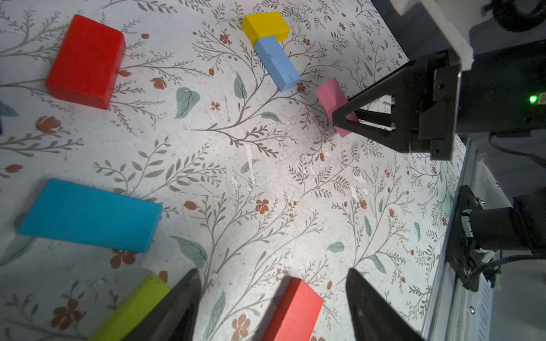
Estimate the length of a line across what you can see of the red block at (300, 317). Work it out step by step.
Real size ≈ 3.3 cm
Edge pixels: (277, 308), (315, 324)
Size in pixels = √((315 - 277)² + (324 - 308)²) = 41 px
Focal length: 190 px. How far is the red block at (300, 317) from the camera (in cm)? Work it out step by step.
Distance = focal length · real size / size in pixels = 190 · 3.3 / 41 = 15.3 cm
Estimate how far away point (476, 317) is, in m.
0.291
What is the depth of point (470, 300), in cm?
29.6
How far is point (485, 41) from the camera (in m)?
0.431
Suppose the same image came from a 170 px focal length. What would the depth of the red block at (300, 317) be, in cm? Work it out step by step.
Distance = focal length · real size / size in pixels = 170 · 3.3 / 41 = 13.7 cm
